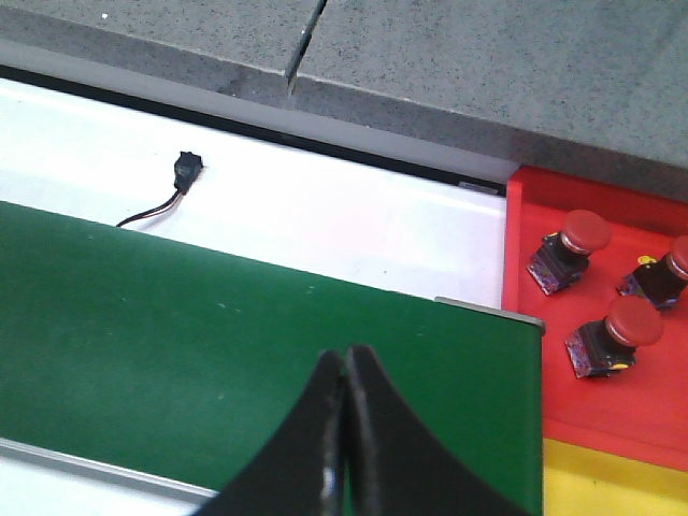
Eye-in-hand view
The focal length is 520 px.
<question>If you were moving the red tray located at (629, 414) instead, would you move it left or right, as the camera sees it, to put it dead centre?</question>
<answer>left</answer>
<question>Is the pixel column number of the red button located at (634, 321) higher than that of the image's centre column?</question>
<answer>yes</answer>
